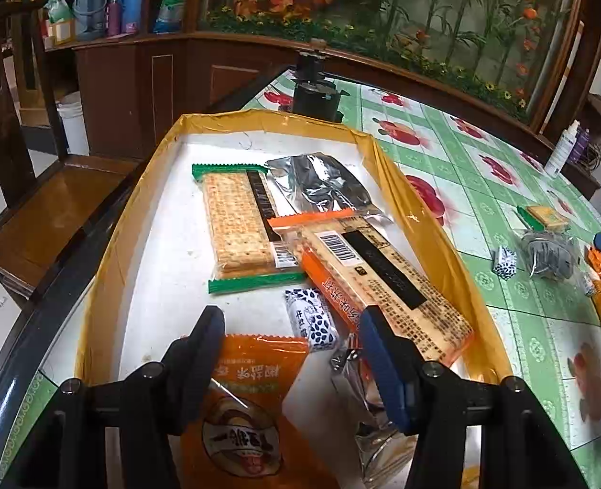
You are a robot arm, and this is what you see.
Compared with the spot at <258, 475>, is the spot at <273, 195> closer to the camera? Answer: no
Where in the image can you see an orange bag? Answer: <247, 415>
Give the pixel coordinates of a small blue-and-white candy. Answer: <312, 319>
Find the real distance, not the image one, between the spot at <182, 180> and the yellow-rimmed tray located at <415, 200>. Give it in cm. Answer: 18.1
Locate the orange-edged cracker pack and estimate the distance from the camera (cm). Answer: <386, 281>, 14.4 cm
